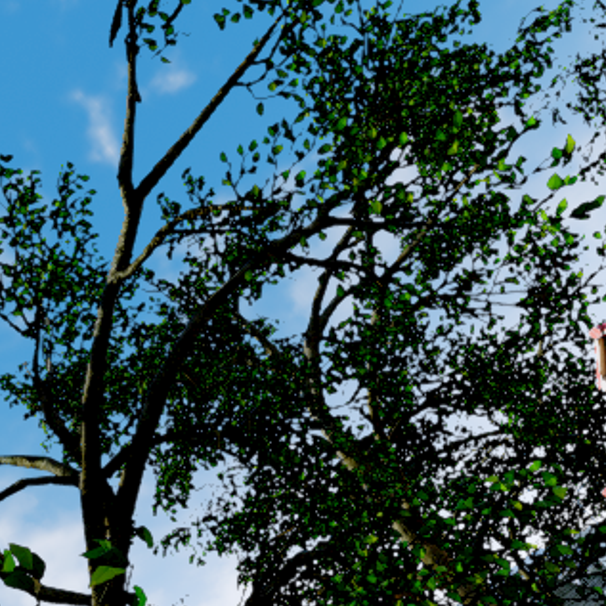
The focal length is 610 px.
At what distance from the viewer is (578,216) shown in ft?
13.2

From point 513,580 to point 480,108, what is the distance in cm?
836

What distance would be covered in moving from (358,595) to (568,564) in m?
1.85

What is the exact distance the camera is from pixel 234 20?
5.79 meters

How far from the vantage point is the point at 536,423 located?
25950 mm

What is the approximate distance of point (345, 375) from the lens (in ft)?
25.7

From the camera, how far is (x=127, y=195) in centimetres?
604

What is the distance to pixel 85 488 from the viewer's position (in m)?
6.04

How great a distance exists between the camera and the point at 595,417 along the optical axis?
37.2 metres

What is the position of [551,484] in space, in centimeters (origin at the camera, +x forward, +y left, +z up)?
(351, -136, -104)

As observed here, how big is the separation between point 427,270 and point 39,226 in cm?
4035

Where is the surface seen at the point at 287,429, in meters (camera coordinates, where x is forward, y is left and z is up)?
(7.89, 0.25, -1.69)

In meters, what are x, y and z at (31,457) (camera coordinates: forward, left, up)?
(8.10, 3.89, -2.22)

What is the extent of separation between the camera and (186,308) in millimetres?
24162

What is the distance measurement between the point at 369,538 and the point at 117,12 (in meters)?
5.39

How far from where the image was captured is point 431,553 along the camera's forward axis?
2200 centimetres
